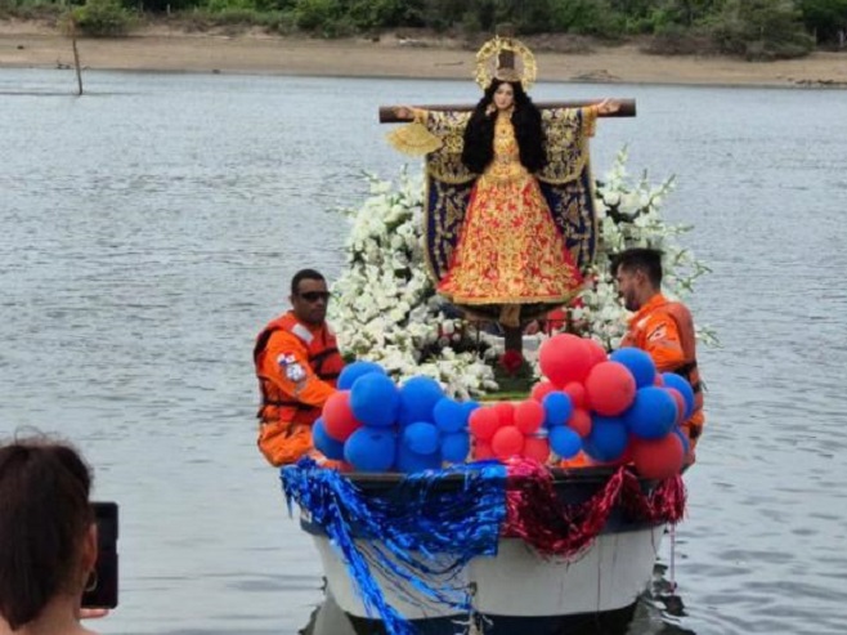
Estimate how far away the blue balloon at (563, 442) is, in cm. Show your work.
Opposite edges: (548, 441), (582, 441)
True size ~ 14.5 cm
Size in the image = 582 - 548 = 34 px
Focal length ~ 2260 px
Distance from the camera = focal length * true size / size in the image = 2260 * 14.5 / 34 = 963.8 cm
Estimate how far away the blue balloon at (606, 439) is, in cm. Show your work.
Opposite edges: (605, 416), (605, 462)
True size ~ 20.0 cm
Size in the image = 462 - 416 = 46 px
Distance from the camera = focal length * true size / size in the image = 2260 * 20.0 / 46 = 982.6 cm
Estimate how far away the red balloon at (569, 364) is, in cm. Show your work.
Opposite edges: (538, 362), (594, 362)
True size ~ 24.1 cm
Size in the image = 594 - 538 = 56 px
Distance from the camera = focal length * true size / size in the image = 2260 * 24.1 / 56 = 972.6 cm
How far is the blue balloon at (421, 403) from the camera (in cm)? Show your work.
Opposite edges: (421, 375), (421, 421)
True size ~ 19.9 cm
Size in the image = 421 - 375 = 46 px
Distance from the camera = focal length * true size / size in the image = 2260 * 19.9 / 46 = 977.7 cm
